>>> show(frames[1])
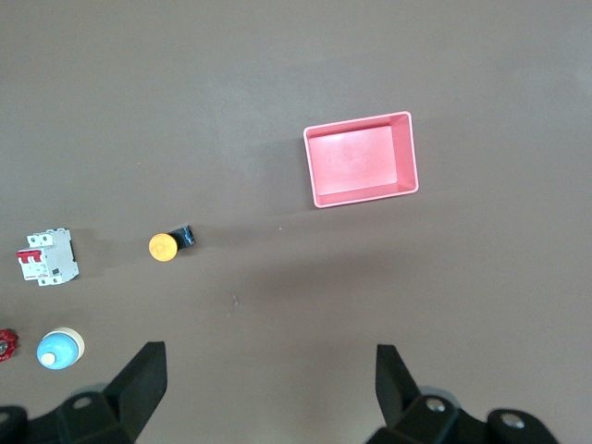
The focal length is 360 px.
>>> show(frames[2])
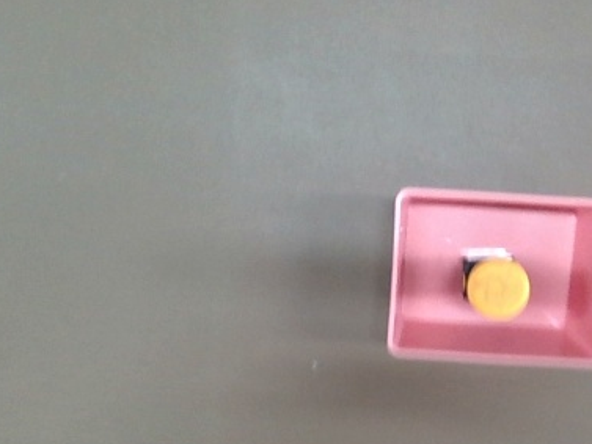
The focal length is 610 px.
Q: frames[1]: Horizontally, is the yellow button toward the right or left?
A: left
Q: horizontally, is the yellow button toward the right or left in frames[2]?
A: right
